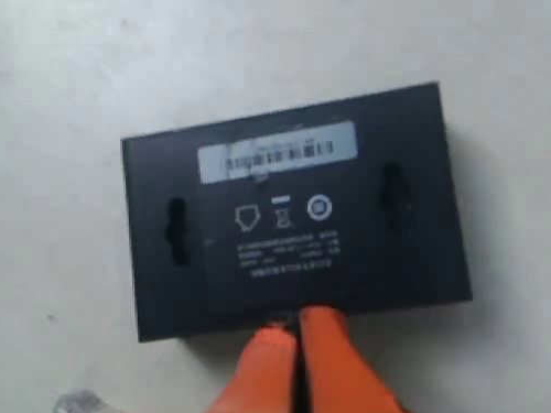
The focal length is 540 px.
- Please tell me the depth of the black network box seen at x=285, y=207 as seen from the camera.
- 14.1 centimetres
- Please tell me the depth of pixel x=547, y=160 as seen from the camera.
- 15.1 centimetres
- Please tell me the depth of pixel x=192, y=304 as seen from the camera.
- 14.4 centimetres
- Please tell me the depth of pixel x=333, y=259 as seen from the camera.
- 13.7 centimetres
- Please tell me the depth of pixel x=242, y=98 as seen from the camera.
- 17.2 centimetres
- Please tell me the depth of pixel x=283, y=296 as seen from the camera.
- 13.9 centimetres
